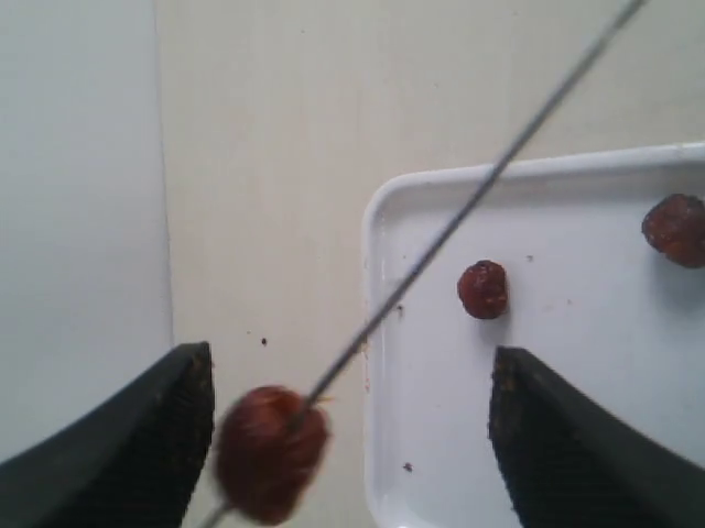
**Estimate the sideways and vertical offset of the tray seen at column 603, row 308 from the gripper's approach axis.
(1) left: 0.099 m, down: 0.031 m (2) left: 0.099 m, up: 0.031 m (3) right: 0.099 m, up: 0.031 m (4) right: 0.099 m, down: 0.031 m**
4

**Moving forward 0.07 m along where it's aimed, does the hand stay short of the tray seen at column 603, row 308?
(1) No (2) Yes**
2

